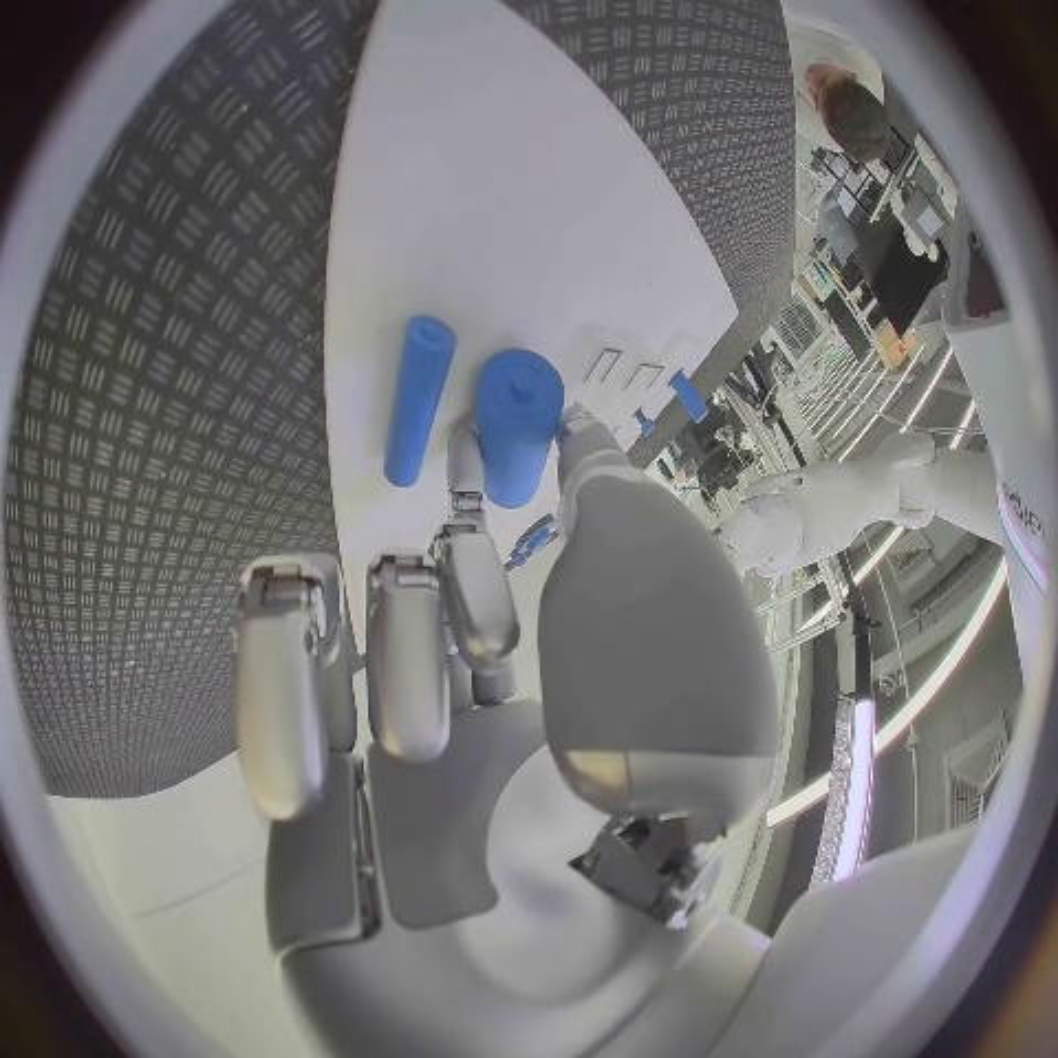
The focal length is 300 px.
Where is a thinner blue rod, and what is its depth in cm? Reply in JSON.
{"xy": [422, 397], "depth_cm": 7.9}
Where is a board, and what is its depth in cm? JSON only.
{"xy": [510, 199], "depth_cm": 6.2}
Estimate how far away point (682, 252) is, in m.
0.120
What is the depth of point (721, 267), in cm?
15.9
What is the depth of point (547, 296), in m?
0.099
